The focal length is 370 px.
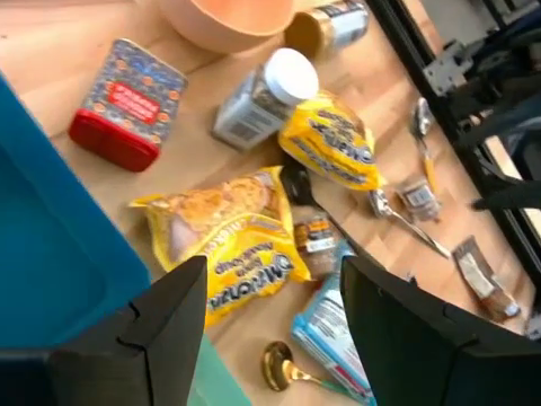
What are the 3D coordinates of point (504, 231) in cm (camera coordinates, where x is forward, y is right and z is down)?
(67.4, 41.3, 5.1)

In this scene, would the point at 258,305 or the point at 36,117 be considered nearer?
the point at 36,117

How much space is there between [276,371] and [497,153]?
0.65m

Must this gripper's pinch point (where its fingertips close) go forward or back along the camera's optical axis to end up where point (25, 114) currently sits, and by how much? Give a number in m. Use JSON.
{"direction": "forward", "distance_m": 0.096}

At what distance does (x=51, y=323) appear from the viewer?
240 mm

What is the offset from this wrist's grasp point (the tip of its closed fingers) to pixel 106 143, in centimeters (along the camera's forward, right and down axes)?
(15.6, -12.6, -6.5)

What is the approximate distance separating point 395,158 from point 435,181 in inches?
3.73

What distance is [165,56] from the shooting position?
13.82 inches

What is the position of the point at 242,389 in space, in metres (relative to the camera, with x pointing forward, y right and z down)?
(0.306, -0.024, 0.159)

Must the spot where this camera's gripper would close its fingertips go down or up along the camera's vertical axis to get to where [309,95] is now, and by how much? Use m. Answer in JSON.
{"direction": "up", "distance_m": 0.106}

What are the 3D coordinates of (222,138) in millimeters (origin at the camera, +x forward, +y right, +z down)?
(355, -48, -63)

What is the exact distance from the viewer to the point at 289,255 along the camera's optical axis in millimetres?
325

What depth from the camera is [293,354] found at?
1.150 feet

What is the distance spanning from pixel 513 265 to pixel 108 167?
68.3cm

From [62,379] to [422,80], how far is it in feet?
2.23

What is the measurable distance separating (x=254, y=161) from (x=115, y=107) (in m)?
0.16

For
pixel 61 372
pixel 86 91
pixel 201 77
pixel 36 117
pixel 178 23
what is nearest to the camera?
pixel 61 372

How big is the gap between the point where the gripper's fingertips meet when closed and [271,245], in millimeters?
208

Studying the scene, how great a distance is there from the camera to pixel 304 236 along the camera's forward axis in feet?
1.17

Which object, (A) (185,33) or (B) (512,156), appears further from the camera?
(B) (512,156)

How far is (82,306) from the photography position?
0.834 feet

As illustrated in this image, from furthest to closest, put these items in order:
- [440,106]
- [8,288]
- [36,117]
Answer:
[440,106] → [36,117] → [8,288]

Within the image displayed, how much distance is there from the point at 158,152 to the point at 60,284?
11.9cm

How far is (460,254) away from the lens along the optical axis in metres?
0.57

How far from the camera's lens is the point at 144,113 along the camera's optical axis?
276mm

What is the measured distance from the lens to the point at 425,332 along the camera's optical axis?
2.67 inches
